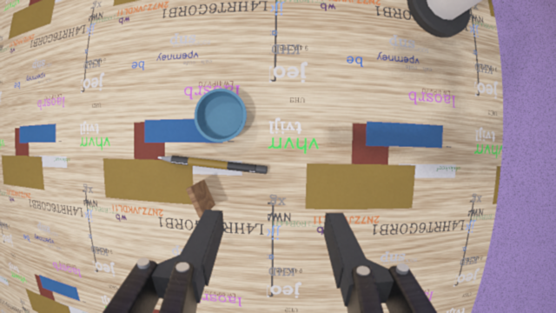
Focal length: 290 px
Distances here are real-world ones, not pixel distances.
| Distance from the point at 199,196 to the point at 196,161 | 4.7 centimetres |
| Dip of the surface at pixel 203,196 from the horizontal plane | 90° |
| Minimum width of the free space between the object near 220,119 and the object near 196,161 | 2.4 centimetres |
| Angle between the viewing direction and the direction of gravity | 6° |
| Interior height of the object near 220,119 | 1.6 centimetres |
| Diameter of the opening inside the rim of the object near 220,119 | 5.3 centimetres |
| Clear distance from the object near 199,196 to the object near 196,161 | 1.5 centimetres |
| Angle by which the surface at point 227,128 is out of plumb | 90° |
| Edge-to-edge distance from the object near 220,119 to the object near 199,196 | 4.9 centimetres |
